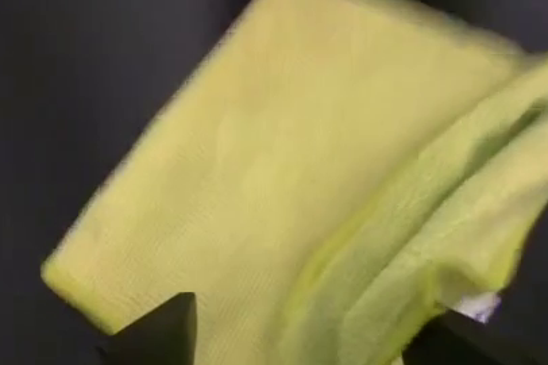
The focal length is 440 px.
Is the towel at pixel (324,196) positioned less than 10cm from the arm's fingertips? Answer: yes
